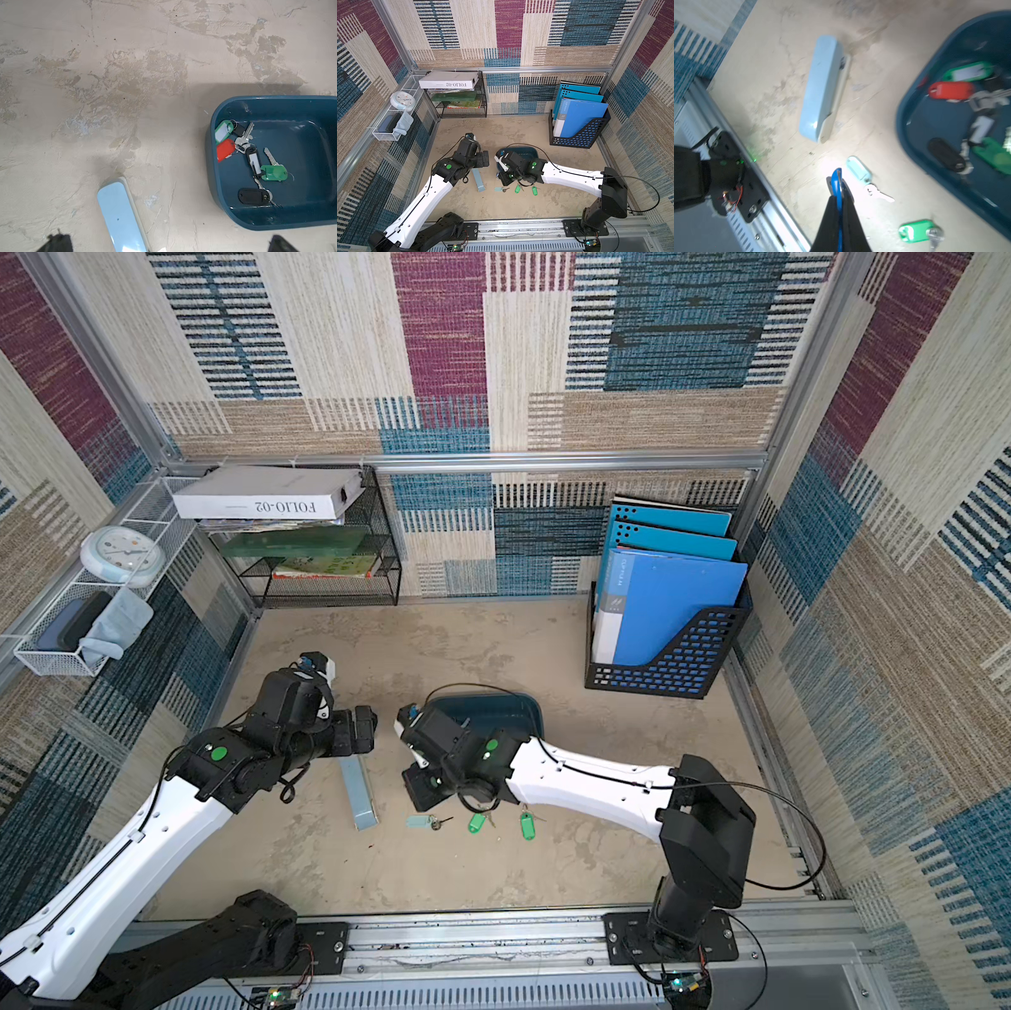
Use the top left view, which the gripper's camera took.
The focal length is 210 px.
Determine the left-right offset of the storage box near [330, 154] from the fingertips.
0.275 meters right, more or less.
From the wrist camera view, how far is the pale blue stapler near [130, 242] from the fingertips?
I estimate 0.156 meters.
Please tell me the depth of the storage box near [330, 154] as seen from the camera.
0.352 meters from the camera.
How far ahead along the tool axis is the red tag near [226, 149] from the TCP?
Roughly 0.214 meters ahead of the tips.
